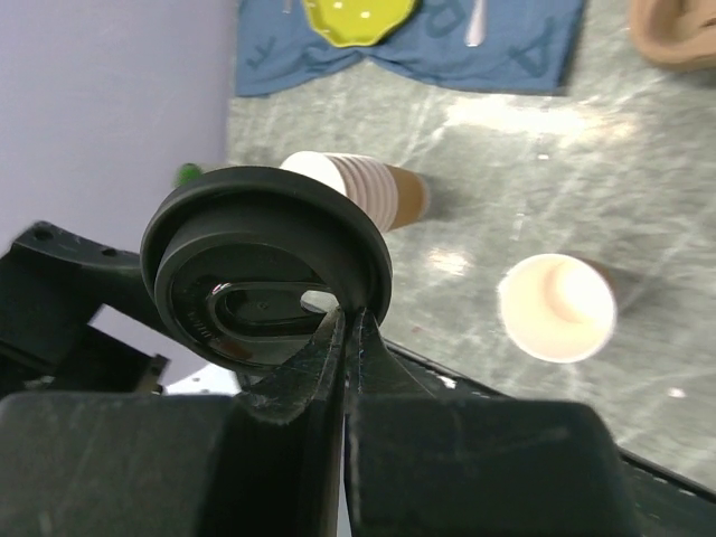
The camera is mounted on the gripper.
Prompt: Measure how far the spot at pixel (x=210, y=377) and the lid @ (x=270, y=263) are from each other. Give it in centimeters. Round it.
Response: 44

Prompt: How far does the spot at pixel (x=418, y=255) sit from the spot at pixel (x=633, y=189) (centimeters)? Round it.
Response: 23

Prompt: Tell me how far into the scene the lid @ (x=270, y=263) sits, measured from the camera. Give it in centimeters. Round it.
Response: 14

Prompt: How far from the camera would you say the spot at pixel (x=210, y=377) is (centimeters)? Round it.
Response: 53

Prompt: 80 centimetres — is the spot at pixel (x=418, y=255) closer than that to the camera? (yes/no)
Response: Yes

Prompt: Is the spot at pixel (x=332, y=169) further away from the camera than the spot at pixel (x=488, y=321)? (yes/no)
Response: No

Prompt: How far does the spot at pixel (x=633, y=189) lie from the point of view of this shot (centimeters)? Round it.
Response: 38

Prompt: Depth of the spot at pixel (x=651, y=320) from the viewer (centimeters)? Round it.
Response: 39

